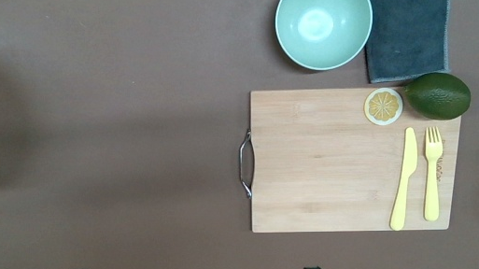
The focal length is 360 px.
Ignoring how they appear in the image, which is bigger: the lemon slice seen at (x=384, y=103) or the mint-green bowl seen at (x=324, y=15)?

The mint-green bowl.

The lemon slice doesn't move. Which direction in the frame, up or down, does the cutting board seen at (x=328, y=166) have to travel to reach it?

Up.

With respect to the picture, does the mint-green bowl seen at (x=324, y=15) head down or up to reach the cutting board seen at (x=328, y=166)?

Down.

